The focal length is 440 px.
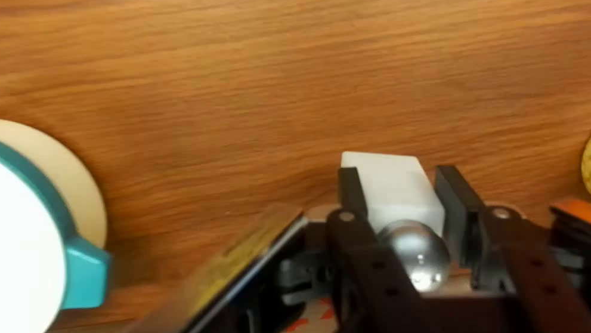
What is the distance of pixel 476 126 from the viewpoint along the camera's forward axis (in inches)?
9.84

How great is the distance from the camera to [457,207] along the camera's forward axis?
12.8 cm

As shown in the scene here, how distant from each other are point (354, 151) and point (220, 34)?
0.331ft

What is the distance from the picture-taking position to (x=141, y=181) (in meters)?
0.271

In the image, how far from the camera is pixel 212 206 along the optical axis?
10.76 inches

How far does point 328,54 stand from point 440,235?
0.499 feet

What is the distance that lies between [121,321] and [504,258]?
27.0 centimetres

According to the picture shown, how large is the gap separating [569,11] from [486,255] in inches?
7.74

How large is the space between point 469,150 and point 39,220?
22.9 centimetres

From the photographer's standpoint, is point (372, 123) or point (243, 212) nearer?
point (372, 123)

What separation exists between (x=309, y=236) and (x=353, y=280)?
0.94 inches

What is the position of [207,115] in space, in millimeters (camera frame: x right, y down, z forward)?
(-51, -30, 258)

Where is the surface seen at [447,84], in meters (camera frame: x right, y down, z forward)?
(0.087, -0.047, 0.244)

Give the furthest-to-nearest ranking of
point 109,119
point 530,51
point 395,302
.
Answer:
1. point 109,119
2. point 530,51
3. point 395,302

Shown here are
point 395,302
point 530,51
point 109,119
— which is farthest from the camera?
point 109,119

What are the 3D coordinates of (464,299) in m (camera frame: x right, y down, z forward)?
(0.036, 0.029, 0.092)

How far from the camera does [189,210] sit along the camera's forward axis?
0.275 metres

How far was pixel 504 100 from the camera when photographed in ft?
0.802

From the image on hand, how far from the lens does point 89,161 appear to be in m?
0.270

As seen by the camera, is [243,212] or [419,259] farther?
[243,212]

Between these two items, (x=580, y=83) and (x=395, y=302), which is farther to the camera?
(x=580, y=83)

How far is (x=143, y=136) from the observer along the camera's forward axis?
26.4 centimetres

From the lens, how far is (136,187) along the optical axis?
273 millimetres
